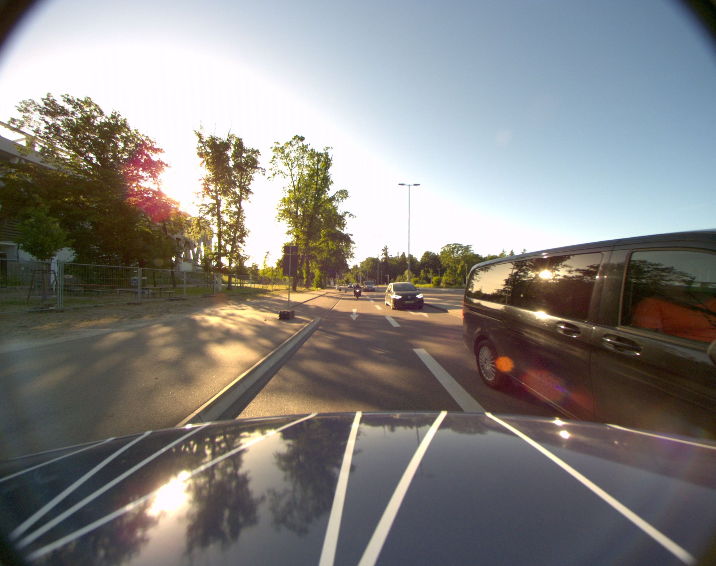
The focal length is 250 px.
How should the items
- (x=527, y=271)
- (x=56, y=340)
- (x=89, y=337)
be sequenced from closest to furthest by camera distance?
(x=527, y=271)
(x=56, y=340)
(x=89, y=337)

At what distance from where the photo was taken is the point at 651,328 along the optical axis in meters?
1.92

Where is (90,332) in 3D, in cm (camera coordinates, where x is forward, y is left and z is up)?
(738, 790, -137)

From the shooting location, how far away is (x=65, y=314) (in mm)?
10237

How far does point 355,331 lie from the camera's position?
8.92 m

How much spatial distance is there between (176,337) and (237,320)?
133 inches

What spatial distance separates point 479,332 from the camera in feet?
12.3

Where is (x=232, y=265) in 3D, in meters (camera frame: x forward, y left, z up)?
(34.72, 17.48, 2.82)

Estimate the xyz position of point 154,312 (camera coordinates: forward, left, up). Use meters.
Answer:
(11.51, 9.38, -1.23)

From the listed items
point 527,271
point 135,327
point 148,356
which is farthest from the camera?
point 135,327

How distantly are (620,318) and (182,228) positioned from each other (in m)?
34.0

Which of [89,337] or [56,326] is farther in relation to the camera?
[56,326]

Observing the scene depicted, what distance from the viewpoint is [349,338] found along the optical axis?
7.75 meters

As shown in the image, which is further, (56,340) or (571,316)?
(56,340)

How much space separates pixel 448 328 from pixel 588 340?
274 inches

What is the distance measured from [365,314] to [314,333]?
5199mm

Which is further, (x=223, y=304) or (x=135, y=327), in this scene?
(x=223, y=304)

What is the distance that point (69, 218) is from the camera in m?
21.9

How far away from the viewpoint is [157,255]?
23854 millimetres

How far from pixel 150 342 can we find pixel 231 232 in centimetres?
2588

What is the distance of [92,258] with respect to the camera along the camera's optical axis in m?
23.1

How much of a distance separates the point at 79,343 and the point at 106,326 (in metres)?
2.52

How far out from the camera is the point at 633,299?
199 centimetres
